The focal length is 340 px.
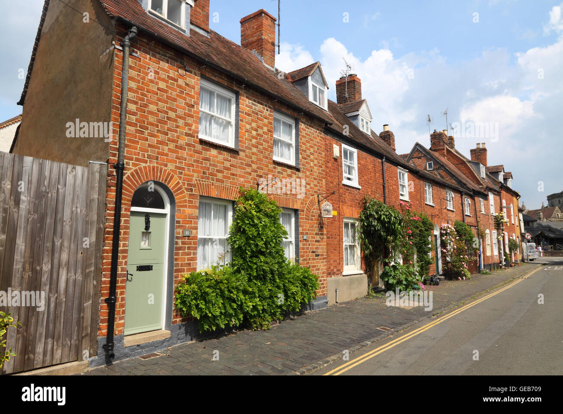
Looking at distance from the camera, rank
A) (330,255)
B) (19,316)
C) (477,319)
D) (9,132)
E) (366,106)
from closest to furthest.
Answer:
(19,316)
(477,319)
(330,255)
(366,106)
(9,132)

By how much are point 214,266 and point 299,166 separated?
442cm

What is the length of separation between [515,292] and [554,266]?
22.4 m

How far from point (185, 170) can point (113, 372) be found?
12.5 feet

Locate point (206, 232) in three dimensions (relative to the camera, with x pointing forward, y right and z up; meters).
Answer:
(7.62, -1.66, -0.57)

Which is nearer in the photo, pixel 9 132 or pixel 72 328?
pixel 72 328

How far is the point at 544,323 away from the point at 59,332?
1055 cm

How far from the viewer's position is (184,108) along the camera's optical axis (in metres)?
7.24

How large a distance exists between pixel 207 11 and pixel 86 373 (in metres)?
9.41

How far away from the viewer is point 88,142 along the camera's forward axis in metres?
6.57

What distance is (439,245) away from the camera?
2091cm

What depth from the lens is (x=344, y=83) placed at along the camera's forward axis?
18641 mm

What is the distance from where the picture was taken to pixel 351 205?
13.1 metres

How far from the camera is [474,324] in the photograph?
872 centimetres

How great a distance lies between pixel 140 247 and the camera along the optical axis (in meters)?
6.41

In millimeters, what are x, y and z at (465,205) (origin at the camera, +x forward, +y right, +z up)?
(25578, 13749, 146)

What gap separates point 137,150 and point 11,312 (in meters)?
3.14

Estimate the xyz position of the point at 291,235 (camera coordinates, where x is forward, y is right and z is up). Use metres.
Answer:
(10.11, 0.30, -0.85)

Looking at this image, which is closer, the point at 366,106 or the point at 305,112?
the point at 305,112

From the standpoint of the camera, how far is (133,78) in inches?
251

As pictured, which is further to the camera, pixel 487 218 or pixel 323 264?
pixel 487 218

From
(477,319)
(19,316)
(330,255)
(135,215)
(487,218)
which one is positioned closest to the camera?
(19,316)

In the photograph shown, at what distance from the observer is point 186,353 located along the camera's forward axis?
614 centimetres
